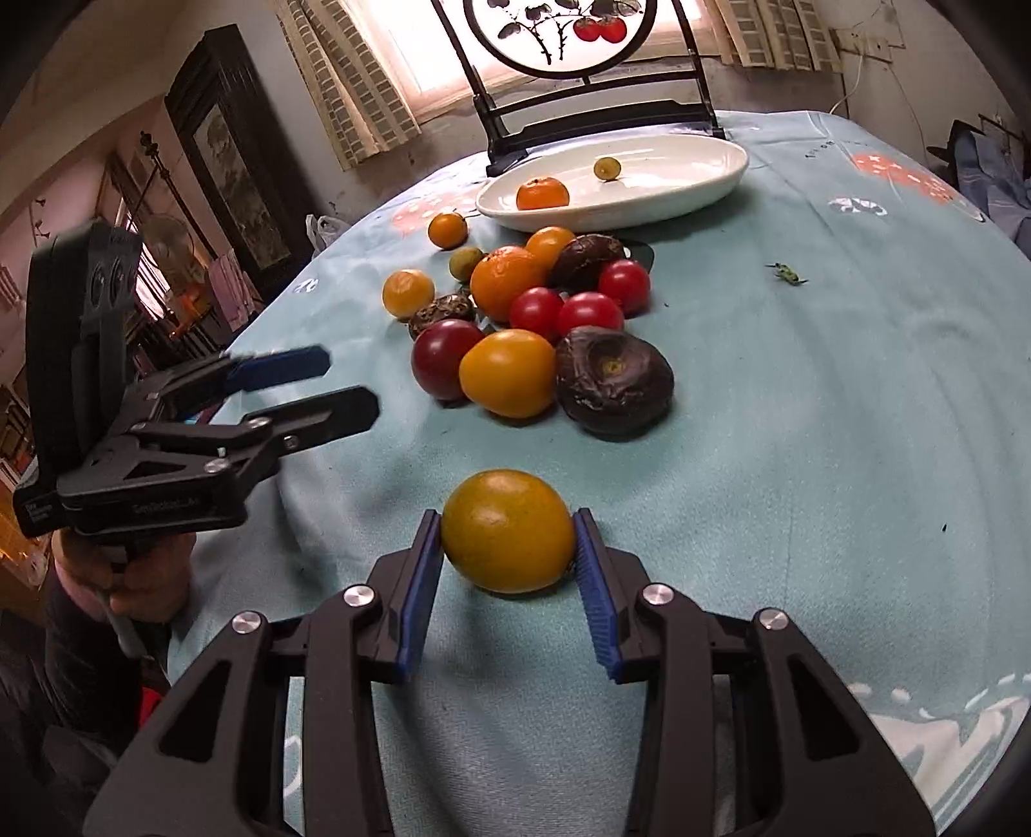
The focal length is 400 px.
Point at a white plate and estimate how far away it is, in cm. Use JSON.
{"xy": [671, 176], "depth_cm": 30.4}
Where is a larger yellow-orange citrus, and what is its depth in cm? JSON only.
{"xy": [506, 527], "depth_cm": 10.2}
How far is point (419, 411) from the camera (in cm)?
20.0
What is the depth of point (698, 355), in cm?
15.8
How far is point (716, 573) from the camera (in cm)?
9.7
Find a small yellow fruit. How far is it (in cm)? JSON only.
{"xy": [406, 289], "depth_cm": 26.5}
